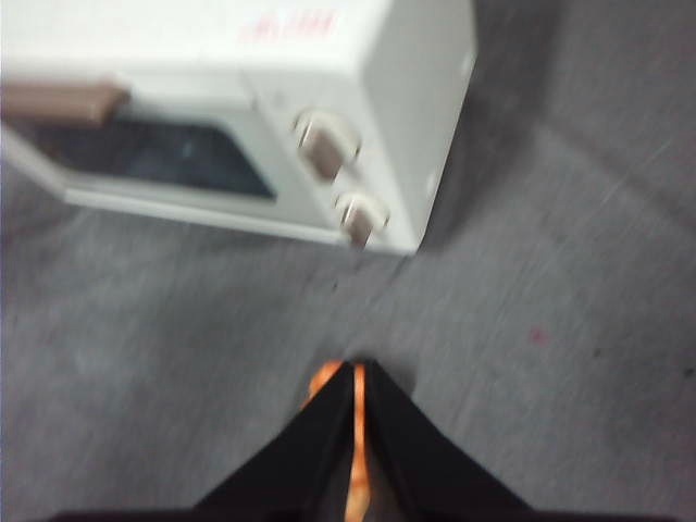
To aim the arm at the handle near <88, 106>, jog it 14.5 centimeters to the left and 5.3 centimeters up.
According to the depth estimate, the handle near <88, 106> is 26.5 centimeters from the camera.
